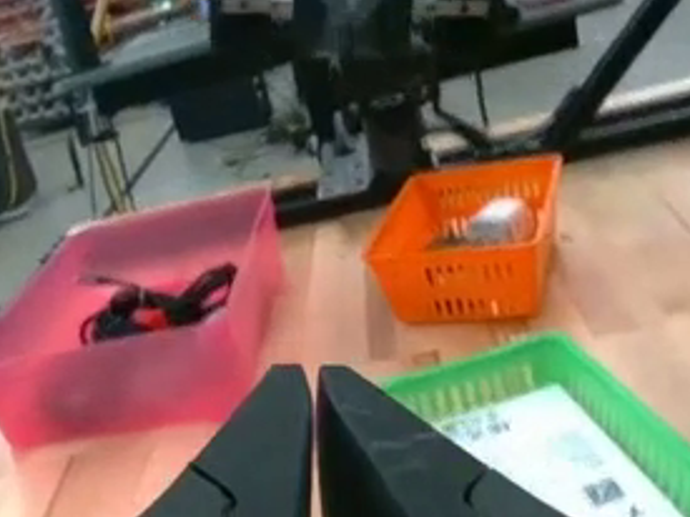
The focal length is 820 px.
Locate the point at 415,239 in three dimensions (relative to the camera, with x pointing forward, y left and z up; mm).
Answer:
(510, -41, 11)

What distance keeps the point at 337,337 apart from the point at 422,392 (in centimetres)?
10.4

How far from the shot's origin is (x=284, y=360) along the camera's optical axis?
445 mm

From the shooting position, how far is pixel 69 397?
421mm

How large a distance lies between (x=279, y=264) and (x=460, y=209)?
12.1cm

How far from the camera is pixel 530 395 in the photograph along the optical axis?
0.363 m

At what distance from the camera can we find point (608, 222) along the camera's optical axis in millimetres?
494

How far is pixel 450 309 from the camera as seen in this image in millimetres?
443

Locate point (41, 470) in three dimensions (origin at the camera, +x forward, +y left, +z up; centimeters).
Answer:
(41.2, 16.1, -11.2)

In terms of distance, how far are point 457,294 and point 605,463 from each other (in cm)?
14.0

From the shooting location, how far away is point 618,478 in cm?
30.6

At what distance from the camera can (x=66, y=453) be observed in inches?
16.55

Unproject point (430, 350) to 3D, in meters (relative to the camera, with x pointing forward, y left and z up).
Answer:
(0.427, -0.042, -0.047)

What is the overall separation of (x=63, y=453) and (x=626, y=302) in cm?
30.0

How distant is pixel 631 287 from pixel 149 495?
26.2 cm

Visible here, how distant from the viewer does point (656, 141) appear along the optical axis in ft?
1.913

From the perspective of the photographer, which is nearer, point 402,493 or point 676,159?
point 402,493

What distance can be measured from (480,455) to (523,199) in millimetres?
219

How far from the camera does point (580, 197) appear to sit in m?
0.531
